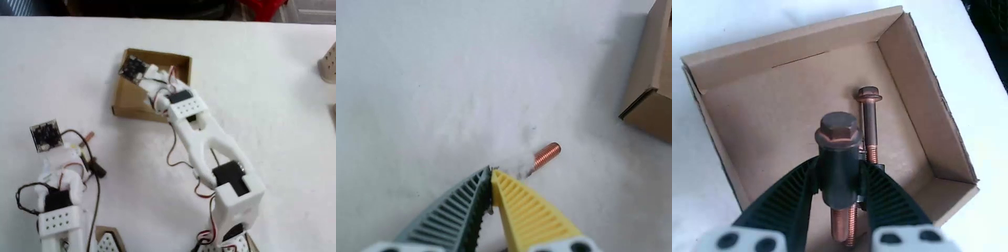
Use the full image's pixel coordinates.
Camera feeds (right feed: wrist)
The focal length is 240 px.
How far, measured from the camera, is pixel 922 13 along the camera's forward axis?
0.257 m

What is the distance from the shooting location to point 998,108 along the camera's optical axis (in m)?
0.291

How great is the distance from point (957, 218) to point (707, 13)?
0.282 m

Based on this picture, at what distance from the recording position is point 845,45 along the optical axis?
199 mm

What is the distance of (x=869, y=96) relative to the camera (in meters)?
0.189

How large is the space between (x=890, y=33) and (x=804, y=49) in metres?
0.076

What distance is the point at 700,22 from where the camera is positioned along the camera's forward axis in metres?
0.161

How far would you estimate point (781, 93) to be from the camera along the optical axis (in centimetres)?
17.6

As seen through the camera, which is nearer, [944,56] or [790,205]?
[790,205]

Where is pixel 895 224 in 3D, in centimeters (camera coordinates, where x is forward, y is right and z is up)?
(8.2, 1.8, -3.4)

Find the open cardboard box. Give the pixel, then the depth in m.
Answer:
[798,57], 0.181 m

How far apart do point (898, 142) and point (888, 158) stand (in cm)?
1.8

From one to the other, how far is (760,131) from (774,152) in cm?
1.7

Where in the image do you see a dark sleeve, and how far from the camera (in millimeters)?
(838, 181), 118 millimeters

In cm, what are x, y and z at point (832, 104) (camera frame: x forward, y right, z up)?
(19.3, -0.9, 1.8)

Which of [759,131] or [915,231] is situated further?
[759,131]

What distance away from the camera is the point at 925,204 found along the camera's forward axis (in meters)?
0.192

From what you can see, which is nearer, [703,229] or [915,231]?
[915,231]

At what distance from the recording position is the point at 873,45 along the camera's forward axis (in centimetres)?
21.7
